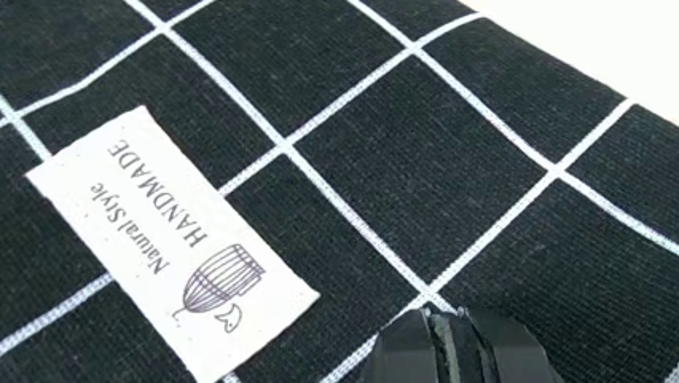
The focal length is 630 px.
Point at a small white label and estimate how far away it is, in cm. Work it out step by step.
Pixel: (171, 244)
Edges: (118, 283), (221, 197)
Size in the image = √((221 - 118)² + (283 - 197)²) = 134 px
Actual size ≈ 2.3 cm
Distance = focal length × actual size / size in the image = 630 × 2.3 / 134 = 10.8 cm
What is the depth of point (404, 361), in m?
0.075
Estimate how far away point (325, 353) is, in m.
0.099
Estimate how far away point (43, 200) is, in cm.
11.4
